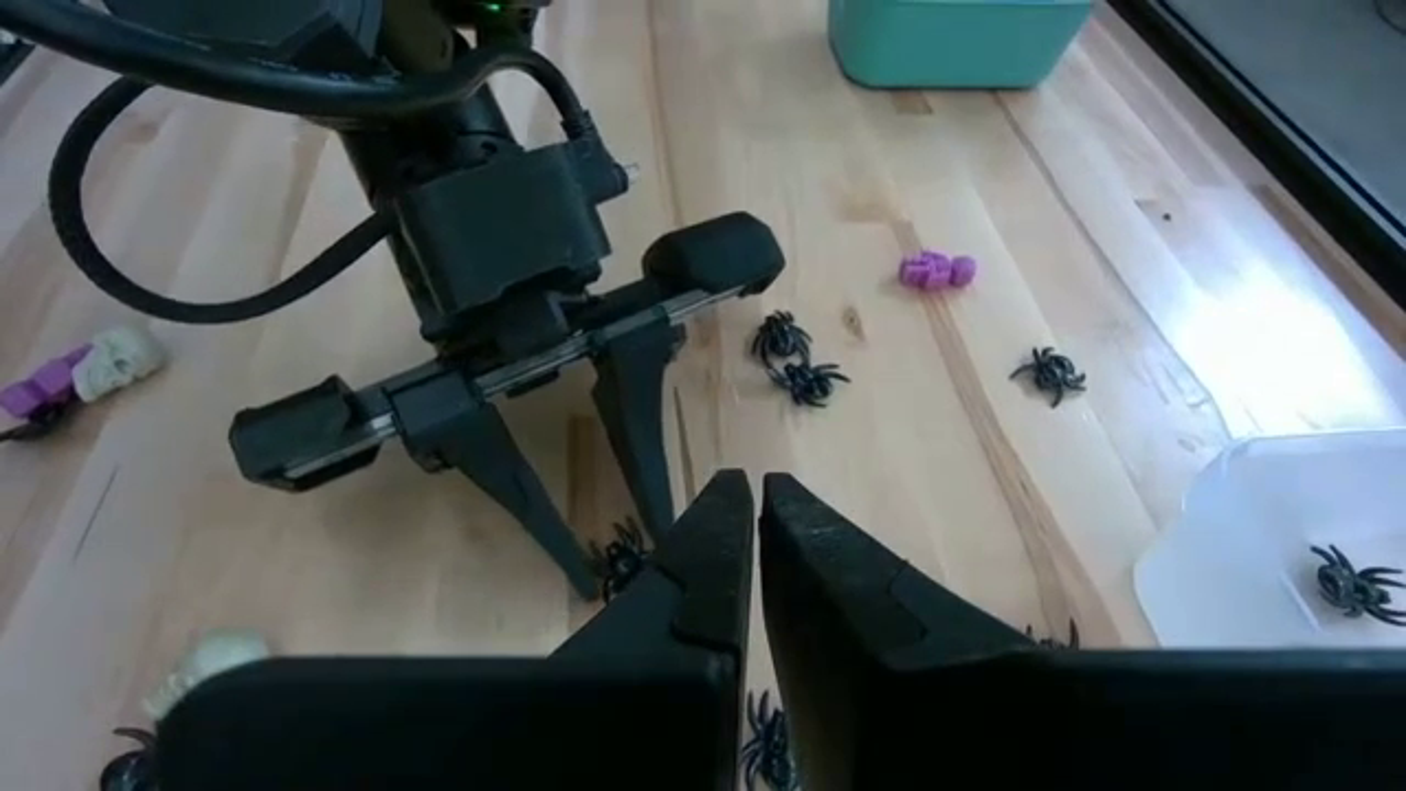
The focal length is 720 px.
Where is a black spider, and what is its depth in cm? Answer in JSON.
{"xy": [1349, 585], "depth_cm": 24.9}
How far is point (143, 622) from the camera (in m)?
0.227
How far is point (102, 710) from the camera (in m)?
0.211
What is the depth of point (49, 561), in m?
0.237
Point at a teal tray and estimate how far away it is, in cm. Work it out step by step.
Position in the image: (906, 42)
Edge pixels: (831, 43), (1068, 43)
Span in pixels = 1068 − 831 = 237 px
Real span ≈ 13.9 cm
Distance from the camera = focal length × real span ÷ span in pixels = 720 × 13.9 ÷ 237 = 42.2 cm
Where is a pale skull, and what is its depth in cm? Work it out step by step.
Position in the image: (124, 359)
Edge pixels: (101, 335), (127, 386)
Span in pixels = √((127 − 101)² + (386 − 335)²) = 57 px
Real span ≈ 2.1 cm
Distance from the camera = focal length × real span ÷ span in pixels = 720 × 2.1 ÷ 57 = 26.5 cm
